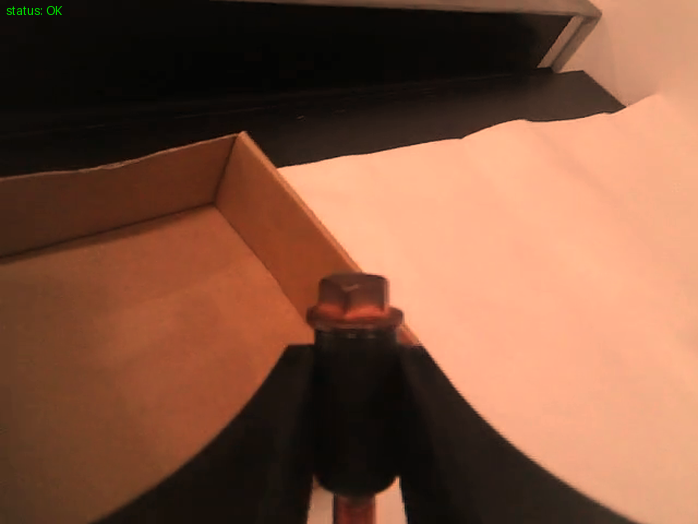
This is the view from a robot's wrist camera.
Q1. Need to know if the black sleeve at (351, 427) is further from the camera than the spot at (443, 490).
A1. yes

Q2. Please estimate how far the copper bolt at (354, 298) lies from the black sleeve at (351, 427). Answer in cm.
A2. 2.4 cm

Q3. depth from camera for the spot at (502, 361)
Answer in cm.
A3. 29.6 cm

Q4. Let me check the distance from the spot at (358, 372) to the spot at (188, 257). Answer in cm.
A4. 17.6 cm

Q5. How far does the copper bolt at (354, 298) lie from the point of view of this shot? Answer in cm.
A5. 10.7 cm

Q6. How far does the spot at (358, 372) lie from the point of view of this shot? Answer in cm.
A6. 10.1 cm

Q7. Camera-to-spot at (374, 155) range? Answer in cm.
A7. 37.5 cm

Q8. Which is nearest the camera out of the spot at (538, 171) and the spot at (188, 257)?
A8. the spot at (188, 257)

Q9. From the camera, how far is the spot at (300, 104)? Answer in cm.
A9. 39.3 cm

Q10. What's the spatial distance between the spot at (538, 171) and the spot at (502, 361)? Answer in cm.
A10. 20.9 cm

